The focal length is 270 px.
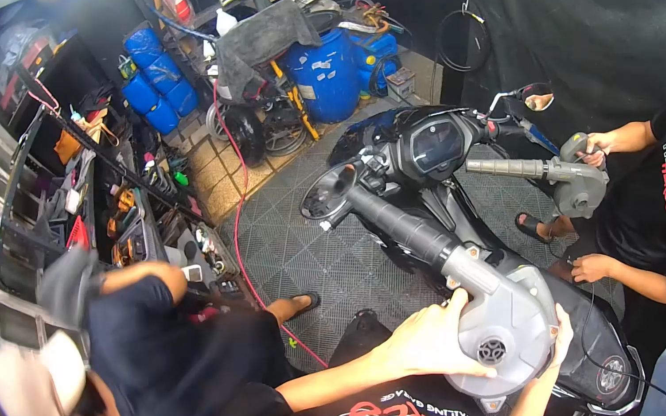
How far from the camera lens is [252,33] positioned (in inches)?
43.05

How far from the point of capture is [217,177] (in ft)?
6.864

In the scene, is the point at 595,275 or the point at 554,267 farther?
the point at 554,267

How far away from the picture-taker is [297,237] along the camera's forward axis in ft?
5.607

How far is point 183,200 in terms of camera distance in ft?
6.066

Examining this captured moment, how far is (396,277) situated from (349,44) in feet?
4.907

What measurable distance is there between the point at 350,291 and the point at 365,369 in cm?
123.8

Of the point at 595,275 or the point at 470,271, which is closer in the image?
the point at 470,271

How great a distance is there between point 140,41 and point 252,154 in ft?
5.368

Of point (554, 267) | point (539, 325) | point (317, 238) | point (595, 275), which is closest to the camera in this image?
point (539, 325)

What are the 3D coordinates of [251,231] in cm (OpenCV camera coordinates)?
(-55.0, 15.9, 178.6)

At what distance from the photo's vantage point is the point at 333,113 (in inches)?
76.30

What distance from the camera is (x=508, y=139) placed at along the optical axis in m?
1.488

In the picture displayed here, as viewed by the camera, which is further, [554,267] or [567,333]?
[554,267]

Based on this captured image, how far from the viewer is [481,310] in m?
0.295

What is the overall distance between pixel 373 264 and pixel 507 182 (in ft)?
3.414

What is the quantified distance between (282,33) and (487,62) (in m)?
1.122

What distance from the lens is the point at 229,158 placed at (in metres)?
2.219

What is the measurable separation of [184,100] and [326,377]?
116.75 inches

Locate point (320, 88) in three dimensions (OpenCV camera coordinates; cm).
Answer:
(-9.1, -77.1, 164.7)

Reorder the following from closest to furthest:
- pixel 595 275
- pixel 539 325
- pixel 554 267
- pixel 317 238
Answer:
pixel 539 325
pixel 595 275
pixel 554 267
pixel 317 238

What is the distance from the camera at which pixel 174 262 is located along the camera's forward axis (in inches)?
50.82

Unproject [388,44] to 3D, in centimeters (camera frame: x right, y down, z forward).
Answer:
(37.4, -116.5, 166.1)
